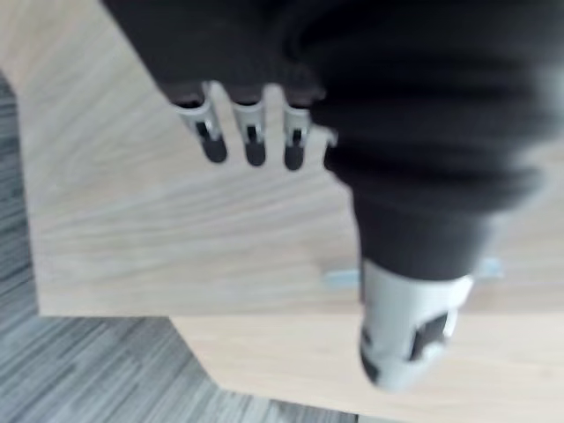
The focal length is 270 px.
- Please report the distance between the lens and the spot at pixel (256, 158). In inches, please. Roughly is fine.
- Depth: 7 in.
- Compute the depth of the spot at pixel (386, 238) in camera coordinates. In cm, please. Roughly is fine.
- Somewhere near 6 cm.
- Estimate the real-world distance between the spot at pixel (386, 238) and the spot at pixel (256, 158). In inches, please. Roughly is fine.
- They're about 5 in apart.
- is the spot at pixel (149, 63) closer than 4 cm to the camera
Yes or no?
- No
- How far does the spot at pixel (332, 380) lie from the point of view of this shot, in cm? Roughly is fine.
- About 58 cm from the camera.
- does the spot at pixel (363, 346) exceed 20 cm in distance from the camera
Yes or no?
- No
